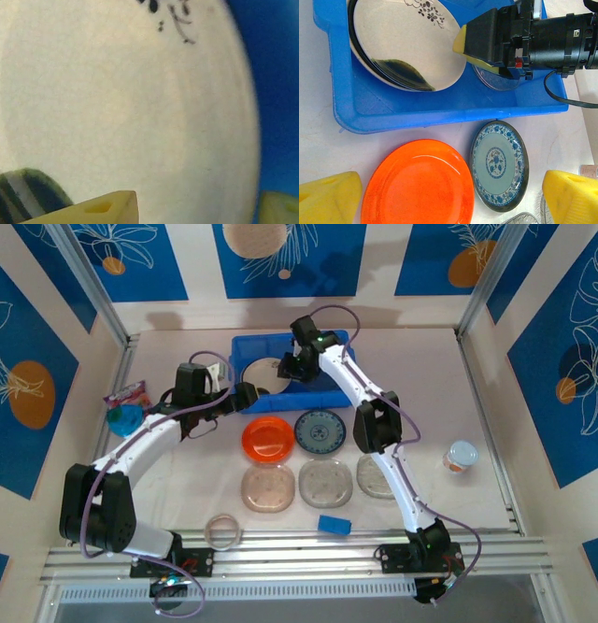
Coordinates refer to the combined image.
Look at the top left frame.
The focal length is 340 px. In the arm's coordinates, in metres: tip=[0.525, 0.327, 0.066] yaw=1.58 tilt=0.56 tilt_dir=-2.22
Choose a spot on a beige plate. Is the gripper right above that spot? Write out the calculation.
Beige plate: pixel (90, 93)
Where the gripper would land: (217, 188)
Gap right in the image ≈ -0.054 m
Gap up in the image ≈ 0.024 m
Image right, in the arm's axes = (cos(yaw), sin(yaw)) = (cos(1.58), sin(1.58)) = (-0.009, 1.000)
Image up, in the arm's axes = (-sin(yaw), cos(yaw)) = (-1.000, -0.009)
Move = gap right · image right + gap up · image up = -0.054 · (-0.009, 1.000) + 0.024 · (-1.000, -0.009) = (-0.024, -0.054) m
New position = tip + move = (0.525, 0.327) + (-0.024, -0.054) = (0.501, 0.273) m
Distance to move = √((-0.024)² + (-0.054)²) = 0.059 m
Lined up (within 0.02 m)? 0.059 ≥ 0.02, so no
